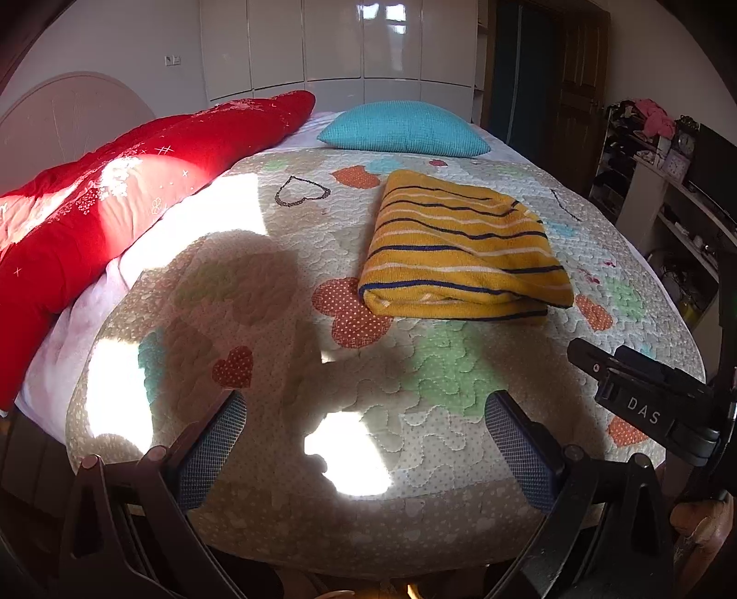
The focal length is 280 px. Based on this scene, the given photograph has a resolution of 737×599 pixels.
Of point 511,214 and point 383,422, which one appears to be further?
point 511,214

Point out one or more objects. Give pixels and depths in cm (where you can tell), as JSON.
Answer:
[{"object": "red duvet", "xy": [115, 198]}, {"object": "turquoise pillow", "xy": [406, 129], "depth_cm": 58.3}, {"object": "quilted bedspread", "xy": [323, 461], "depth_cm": 17.2}]

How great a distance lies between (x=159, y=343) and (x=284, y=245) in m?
0.200

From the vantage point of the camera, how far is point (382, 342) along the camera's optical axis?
0.244 meters

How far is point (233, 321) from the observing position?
26.1 cm

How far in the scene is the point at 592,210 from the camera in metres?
0.437

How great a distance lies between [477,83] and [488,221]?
2780 millimetres

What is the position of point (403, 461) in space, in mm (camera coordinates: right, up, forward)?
(26, -105, 172)

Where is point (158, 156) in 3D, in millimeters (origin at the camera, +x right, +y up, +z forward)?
(-407, 297, 384)

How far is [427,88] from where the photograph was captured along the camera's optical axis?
161.0 centimetres

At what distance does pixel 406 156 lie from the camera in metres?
0.587

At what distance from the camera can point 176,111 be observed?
1.267 metres

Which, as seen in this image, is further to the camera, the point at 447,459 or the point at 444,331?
the point at 444,331

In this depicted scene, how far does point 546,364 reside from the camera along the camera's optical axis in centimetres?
22.0

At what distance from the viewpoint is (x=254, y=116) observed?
64.8cm

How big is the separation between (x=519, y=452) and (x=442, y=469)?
0.109 metres

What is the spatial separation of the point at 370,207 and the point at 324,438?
34.9cm

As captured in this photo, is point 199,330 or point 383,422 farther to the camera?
point 199,330
